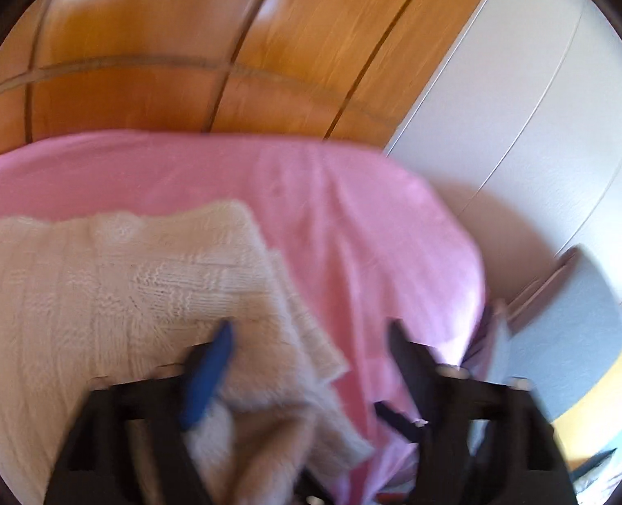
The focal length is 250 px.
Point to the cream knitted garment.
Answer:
(127, 296)

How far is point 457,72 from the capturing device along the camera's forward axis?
66.1cm

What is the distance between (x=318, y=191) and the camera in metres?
0.427

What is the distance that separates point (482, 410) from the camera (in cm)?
5.9

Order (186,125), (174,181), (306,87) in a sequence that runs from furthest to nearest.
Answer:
(306,87) > (186,125) > (174,181)

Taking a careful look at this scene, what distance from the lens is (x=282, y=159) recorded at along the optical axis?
0.455m

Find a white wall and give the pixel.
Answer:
(515, 128)

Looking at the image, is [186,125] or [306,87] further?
[306,87]

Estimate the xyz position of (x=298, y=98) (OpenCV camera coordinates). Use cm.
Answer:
(-3.2, -38.1, 54.1)

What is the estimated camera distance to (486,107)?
0.641m

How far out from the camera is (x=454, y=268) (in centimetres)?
48.0

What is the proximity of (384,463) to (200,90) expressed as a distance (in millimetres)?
606

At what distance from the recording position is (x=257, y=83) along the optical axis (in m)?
0.442

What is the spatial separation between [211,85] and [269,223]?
1.081ft

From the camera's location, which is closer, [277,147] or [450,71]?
[277,147]

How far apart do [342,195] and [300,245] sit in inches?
7.52

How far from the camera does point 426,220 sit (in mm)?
582

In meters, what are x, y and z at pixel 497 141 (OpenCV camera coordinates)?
(0.667, -0.404, 0.656)

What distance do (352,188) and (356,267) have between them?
0.227m
